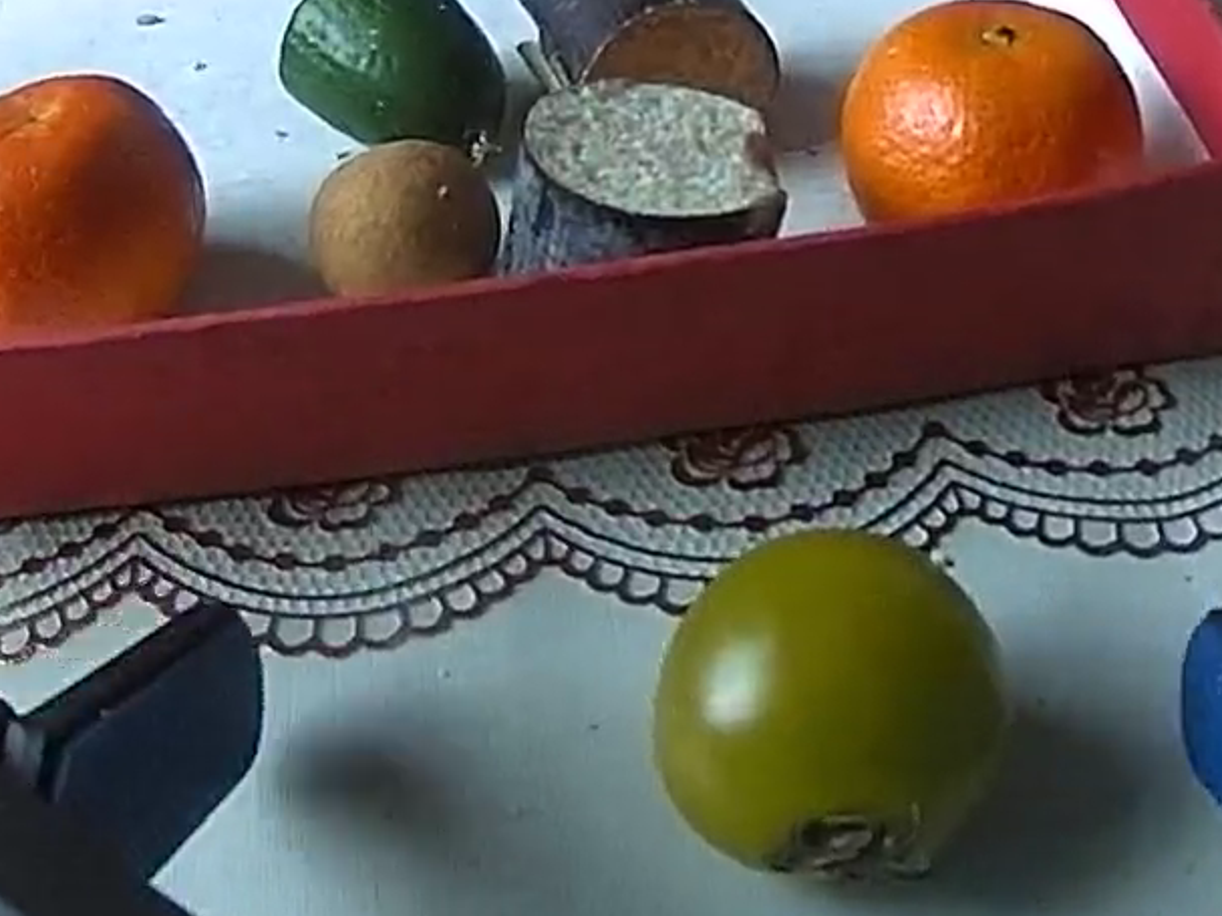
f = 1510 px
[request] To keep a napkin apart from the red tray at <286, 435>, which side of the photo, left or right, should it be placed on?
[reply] right
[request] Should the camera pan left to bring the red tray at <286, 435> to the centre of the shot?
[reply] yes
